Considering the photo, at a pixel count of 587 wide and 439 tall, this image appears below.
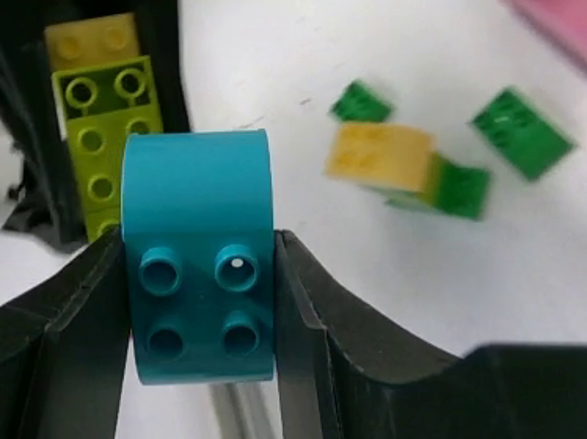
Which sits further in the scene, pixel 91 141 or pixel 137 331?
pixel 91 141

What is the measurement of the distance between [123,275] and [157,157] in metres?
0.026

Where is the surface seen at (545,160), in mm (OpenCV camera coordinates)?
(140, -34, 360)

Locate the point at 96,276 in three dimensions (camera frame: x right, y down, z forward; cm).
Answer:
(-3.5, 1.0, 10.7)

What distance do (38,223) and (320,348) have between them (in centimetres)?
48.8

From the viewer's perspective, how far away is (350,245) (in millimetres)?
443

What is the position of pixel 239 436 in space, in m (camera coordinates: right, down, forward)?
(-0.041, 0.161, 0.471)

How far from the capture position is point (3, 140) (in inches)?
18.93

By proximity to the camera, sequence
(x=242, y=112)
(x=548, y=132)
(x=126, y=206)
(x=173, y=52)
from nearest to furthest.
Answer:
1. (x=126, y=206)
2. (x=173, y=52)
3. (x=548, y=132)
4. (x=242, y=112)

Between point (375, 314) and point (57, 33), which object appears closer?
point (375, 314)

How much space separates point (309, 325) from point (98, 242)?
0.194 ft

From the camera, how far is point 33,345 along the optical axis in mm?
76

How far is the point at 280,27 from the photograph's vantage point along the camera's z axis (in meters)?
0.554

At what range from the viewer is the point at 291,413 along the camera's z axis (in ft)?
0.330

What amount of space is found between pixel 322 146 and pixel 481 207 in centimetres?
14.5

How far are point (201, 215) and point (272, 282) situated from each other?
0.070 ft

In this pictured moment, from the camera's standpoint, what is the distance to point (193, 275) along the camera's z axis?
132mm

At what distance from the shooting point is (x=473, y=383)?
0.120 feet

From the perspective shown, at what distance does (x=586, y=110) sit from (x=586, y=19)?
2.22 inches

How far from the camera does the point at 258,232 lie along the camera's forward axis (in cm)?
13.1

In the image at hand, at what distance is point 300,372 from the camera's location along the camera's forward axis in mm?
87

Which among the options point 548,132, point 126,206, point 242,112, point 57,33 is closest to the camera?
point 126,206

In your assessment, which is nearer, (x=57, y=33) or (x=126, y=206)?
(x=126, y=206)
